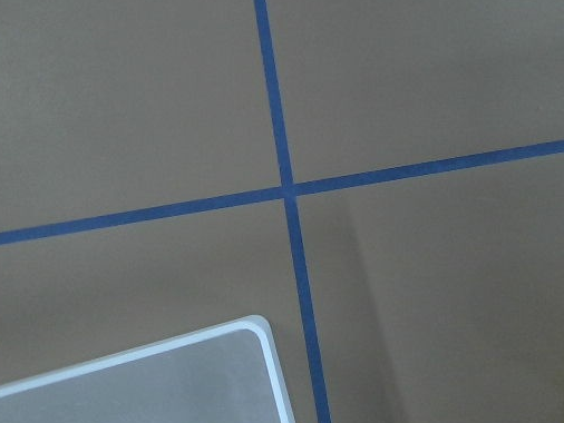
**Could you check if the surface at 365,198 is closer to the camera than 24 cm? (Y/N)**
N

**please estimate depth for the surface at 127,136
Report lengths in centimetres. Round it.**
Approximately 43 cm

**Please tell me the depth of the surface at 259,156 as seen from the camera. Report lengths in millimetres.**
Approximately 420 mm

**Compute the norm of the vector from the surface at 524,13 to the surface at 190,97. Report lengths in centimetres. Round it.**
Approximately 28 cm

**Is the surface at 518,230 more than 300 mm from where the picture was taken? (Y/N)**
Y

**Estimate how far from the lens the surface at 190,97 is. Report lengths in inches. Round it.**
Approximately 17 in

